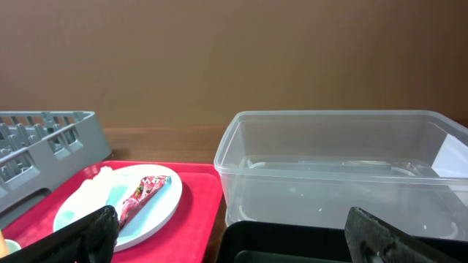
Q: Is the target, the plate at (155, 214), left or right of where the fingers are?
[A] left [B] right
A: [A]
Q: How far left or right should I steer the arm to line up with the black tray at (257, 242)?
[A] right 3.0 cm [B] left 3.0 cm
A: [A]
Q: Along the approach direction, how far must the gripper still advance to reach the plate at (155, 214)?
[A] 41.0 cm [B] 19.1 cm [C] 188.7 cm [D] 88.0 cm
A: [B]
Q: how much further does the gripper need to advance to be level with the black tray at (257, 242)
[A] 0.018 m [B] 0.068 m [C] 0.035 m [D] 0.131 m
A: [D]
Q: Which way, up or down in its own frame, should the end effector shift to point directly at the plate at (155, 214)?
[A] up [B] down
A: [B]
